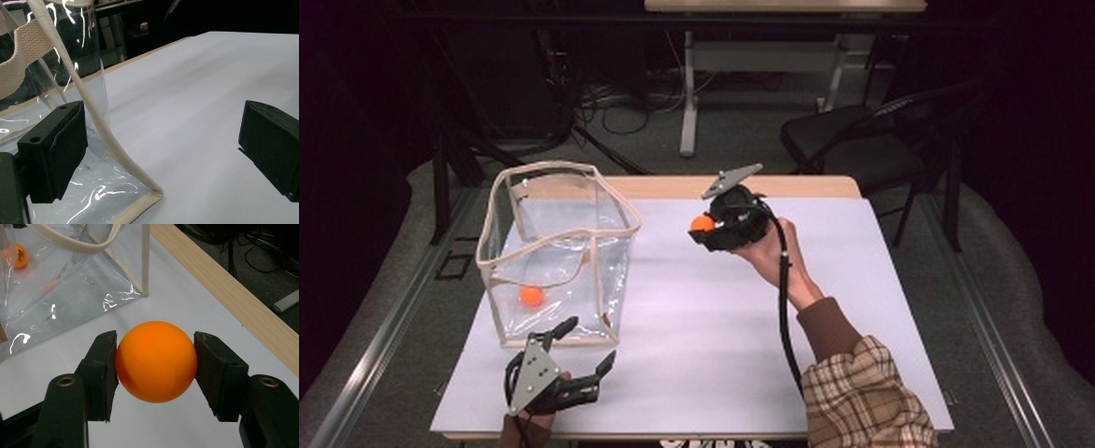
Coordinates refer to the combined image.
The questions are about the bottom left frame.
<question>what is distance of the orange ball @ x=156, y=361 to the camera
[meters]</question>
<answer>Around 0.080 m</answer>
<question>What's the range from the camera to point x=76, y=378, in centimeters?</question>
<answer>Around 6.8 cm</answer>
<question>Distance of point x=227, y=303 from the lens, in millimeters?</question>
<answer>Around 393 mm</answer>
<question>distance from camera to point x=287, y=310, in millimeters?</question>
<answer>Around 1281 mm</answer>
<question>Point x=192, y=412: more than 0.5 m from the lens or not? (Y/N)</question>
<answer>N</answer>
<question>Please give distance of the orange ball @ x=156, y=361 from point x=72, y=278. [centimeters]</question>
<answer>Around 32.0 cm</answer>
